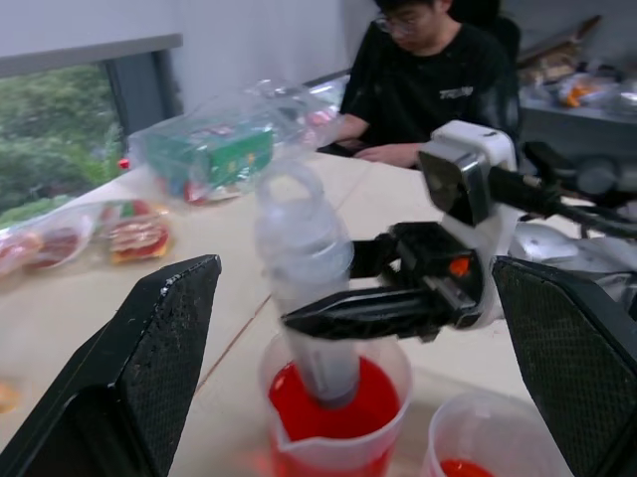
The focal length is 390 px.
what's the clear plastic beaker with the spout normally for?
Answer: It's normally used for holding, mixing and pouring liquids.
What's the front-to-back distance from the red liquid at (329,415) to the black shirt at (428,79), relative to the camera?
Answer: about 78.8 centimetres
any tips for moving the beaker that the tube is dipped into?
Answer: Lift the tube out first, then grip the beaker gently and keep it upright so it doesn't spill.
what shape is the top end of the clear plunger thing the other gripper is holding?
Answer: round, like a ring
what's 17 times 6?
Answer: 17 times 6 is 102.
